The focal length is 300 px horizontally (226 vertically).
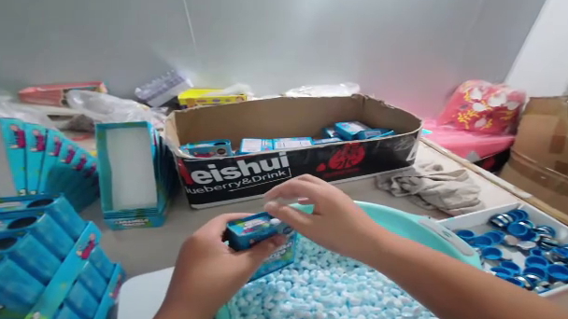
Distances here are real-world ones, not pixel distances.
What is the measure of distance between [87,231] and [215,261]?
0.702ft

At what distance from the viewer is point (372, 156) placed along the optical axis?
1.959 ft

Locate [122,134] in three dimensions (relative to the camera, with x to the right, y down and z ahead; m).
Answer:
(-0.306, -0.061, 0.610)

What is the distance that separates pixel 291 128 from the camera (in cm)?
83.8

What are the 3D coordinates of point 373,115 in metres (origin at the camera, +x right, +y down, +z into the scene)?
(0.239, -0.151, 0.776)

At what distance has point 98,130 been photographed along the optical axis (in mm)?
585

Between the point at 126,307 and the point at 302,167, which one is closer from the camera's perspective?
the point at 126,307

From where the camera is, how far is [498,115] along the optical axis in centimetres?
128.9

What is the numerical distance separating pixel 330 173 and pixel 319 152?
9.9 centimetres

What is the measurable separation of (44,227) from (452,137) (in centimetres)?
149.3

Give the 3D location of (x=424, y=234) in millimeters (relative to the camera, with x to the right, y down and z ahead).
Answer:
(188, 131, 370)

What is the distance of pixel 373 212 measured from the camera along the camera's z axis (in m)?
0.403

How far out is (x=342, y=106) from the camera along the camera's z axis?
0.865 meters

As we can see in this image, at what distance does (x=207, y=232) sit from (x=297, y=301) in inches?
6.58

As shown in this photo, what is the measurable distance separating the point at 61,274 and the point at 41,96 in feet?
3.168

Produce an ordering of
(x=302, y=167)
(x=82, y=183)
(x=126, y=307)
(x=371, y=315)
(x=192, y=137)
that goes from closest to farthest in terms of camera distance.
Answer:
(x=371, y=315), (x=126, y=307), (x=302, y=167), (x=82, y=183), (x=192, y=137)

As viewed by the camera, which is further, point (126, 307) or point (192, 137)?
point (192, 137)

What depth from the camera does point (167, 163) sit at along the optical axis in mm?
607

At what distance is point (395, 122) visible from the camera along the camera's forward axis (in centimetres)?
69.0

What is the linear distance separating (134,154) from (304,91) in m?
0.793

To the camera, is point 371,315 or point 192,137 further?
point 192,137

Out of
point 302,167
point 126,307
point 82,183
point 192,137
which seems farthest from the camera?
point 192,137

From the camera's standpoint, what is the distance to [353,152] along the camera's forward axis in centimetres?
56.2
